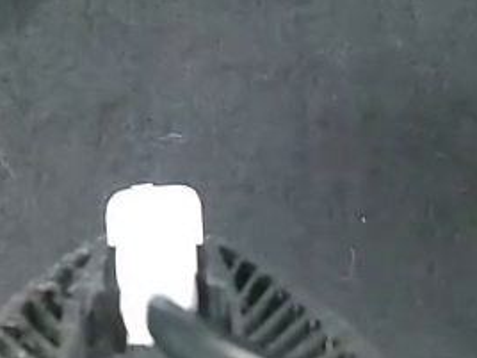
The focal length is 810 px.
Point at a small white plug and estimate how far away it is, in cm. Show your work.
Pixel: (155, 225)
Endpoints: (116, 265), (196, 265)
Apparent size = 196 − 116 = 80 px
Actual size ≈ 1.2 cm
Depth = focal length × actual size ÷ apparent size = 810 × 1.2 ÷ 80 = 12.2 cm
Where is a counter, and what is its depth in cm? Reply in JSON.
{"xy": [456, 95], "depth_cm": 22.7}
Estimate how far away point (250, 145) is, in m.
0.22
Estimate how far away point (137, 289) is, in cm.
12.3
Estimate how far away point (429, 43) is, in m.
0.23
